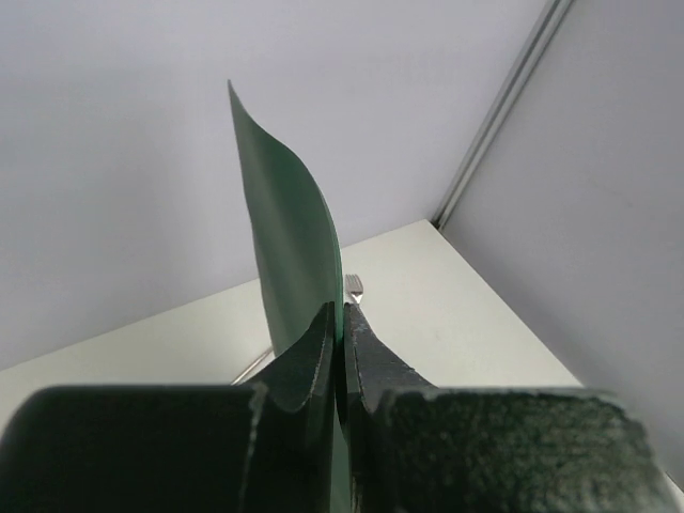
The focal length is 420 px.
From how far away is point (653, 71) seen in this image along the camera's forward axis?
0.596 metres

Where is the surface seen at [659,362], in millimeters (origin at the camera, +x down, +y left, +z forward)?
(171, -542, 713)

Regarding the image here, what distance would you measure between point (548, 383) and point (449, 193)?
442mm

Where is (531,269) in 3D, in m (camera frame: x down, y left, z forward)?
(0.014, -0.385, 0.859)

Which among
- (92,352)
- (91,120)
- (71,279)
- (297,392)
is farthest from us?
(92,352)

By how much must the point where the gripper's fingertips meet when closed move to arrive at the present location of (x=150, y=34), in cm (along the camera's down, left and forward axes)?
(-22.1, 17.2, 22.1)

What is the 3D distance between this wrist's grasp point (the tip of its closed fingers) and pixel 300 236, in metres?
0.046

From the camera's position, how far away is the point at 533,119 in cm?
75.8

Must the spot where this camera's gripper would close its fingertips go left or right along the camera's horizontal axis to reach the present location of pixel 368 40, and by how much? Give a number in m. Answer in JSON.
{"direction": "right", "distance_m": 0.031}

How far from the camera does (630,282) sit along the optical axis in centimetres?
71.2

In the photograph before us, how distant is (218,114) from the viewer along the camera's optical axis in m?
0.474

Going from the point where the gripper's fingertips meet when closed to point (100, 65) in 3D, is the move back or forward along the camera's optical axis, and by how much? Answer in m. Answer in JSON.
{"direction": "forward", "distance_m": 0.217}

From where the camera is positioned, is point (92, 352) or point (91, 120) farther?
point (92, 352)

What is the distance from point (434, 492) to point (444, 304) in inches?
32.62

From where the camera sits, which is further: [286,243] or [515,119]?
[515,119]

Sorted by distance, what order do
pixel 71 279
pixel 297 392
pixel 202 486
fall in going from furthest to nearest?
pixel 71 279 > pixel 297 392 > pixel 202 486

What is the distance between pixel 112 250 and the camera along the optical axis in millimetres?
532

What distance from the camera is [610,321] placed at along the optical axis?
75.8cm

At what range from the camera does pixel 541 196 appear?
31.21 inches

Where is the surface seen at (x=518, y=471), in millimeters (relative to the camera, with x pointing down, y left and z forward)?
(15, -13, 30)

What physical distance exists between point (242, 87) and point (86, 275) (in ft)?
1.028

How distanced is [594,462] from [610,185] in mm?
796

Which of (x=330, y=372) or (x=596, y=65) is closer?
(x=330, y=372)

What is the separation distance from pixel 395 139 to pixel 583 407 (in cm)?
70.3

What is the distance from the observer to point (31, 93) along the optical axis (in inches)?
13.93

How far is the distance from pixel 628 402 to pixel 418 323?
1.378ft

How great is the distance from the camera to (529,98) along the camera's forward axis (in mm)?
754
